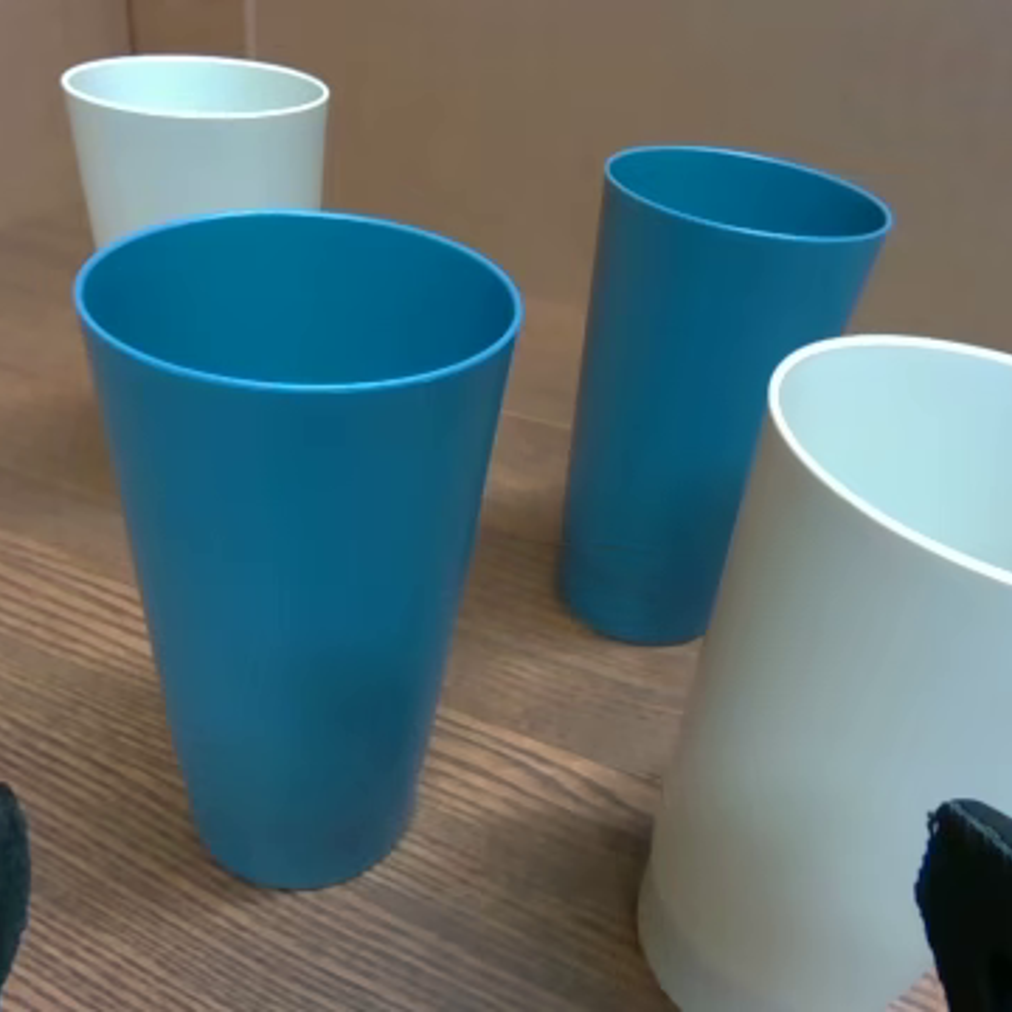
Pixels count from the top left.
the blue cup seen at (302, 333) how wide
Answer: 0.074 m
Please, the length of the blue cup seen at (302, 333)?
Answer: 0.166 m
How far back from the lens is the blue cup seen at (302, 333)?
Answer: 0.236 m
